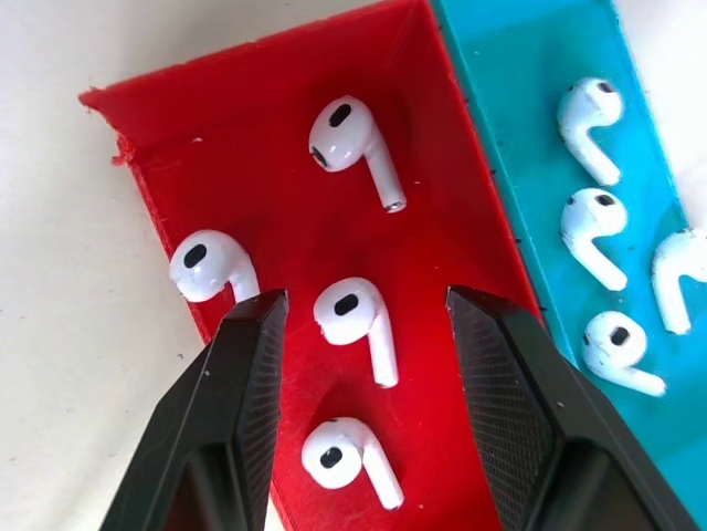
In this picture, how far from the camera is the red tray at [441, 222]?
12.4 cm
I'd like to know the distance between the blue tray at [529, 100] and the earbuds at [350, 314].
8.2 cm
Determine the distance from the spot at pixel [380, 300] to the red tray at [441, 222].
2.9 cm
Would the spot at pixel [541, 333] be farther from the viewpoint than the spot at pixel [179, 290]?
nope
